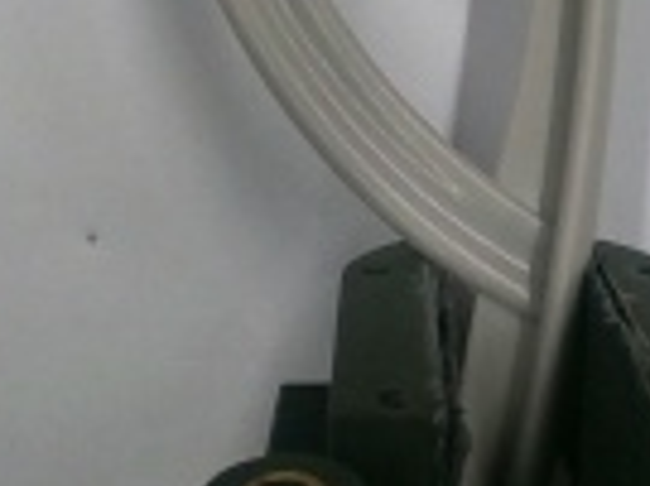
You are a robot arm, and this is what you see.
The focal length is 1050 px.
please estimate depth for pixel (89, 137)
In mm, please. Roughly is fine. 120 mm
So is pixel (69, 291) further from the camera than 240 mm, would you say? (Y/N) N
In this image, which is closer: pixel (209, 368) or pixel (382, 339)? pixel (382, 339)
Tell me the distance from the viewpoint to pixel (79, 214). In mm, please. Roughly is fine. 118 mm
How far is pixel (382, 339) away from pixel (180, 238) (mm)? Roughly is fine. 41 mm
